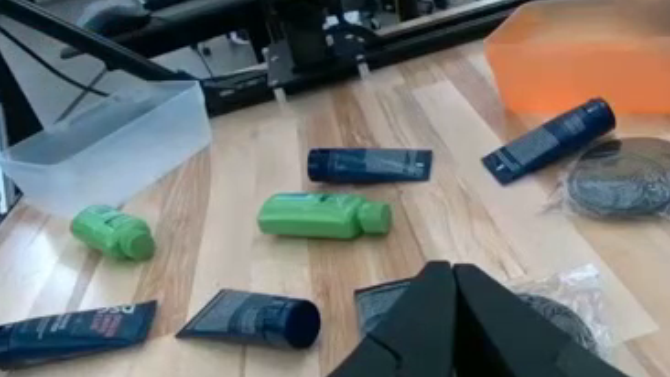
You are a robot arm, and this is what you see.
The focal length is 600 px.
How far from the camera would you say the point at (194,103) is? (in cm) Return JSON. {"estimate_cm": 66.2}
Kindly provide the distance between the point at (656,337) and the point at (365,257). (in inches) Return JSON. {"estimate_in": 7.6}
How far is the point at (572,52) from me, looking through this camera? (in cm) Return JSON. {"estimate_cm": 47.4}
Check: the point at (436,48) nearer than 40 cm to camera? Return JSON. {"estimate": false}
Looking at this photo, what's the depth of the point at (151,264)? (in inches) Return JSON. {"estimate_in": 19.4}
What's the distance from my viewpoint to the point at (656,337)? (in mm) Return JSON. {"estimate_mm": 280}
